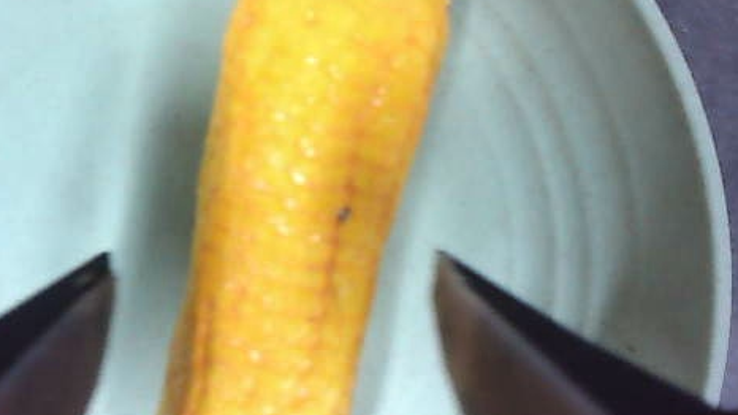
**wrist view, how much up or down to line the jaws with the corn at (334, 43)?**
up 4.4 cm

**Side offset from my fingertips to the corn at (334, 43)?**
right 1.0 cm

